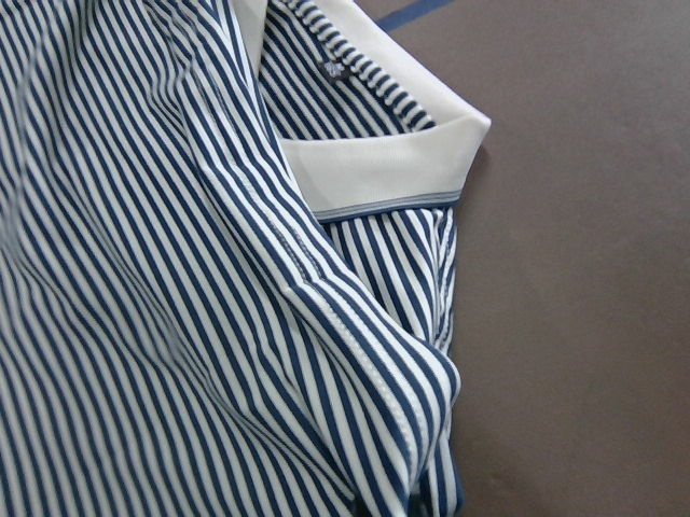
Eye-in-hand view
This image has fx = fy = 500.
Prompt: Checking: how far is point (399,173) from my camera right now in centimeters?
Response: ~23.1 cm

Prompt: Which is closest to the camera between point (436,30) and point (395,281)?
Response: Point (395,281)

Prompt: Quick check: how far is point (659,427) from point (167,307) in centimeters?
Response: ~21.0 cm

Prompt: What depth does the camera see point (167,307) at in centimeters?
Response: ~22.1 cm

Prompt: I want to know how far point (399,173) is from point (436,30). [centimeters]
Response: ~9.4 cm

